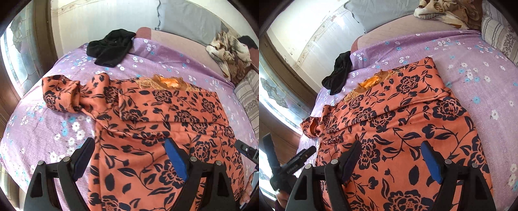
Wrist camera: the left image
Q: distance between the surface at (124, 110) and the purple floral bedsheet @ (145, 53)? About 43.3 cm.
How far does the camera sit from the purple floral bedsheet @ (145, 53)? About 49.8 cm from the camera.
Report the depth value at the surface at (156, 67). The depth is 44.4 cm.
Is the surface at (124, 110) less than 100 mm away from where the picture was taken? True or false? false
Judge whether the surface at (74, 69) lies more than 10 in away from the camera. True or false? true
